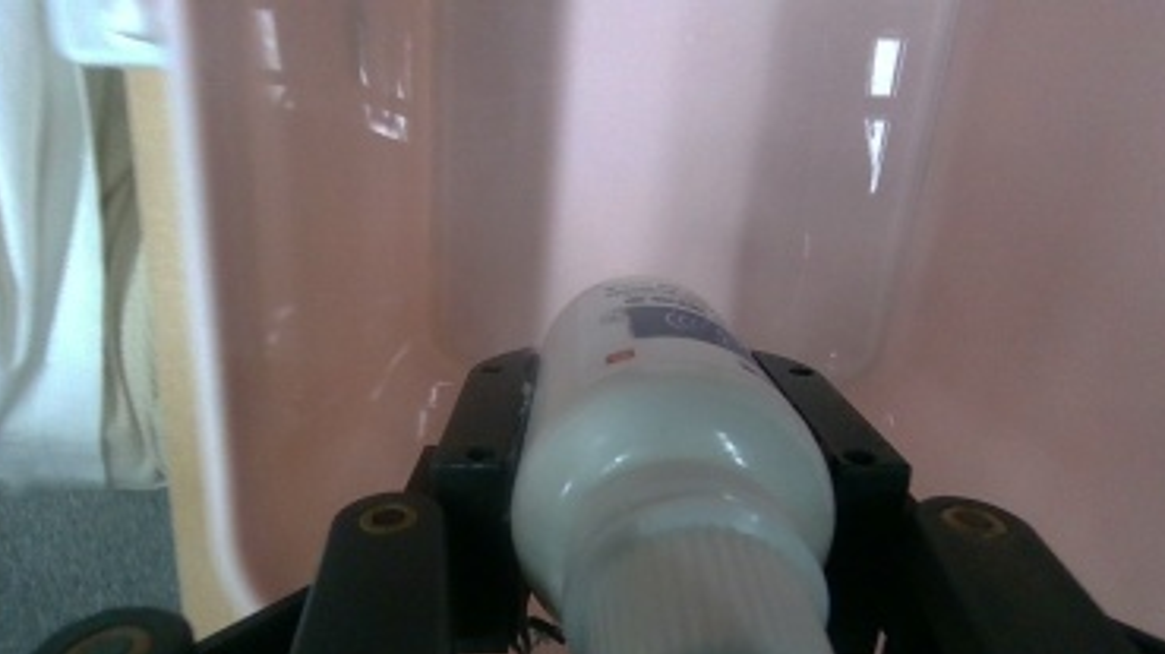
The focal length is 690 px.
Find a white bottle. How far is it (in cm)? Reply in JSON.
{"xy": [670, 507], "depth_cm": 6.4}
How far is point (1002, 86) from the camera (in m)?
0.182
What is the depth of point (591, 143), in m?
0.193
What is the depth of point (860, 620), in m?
0.081
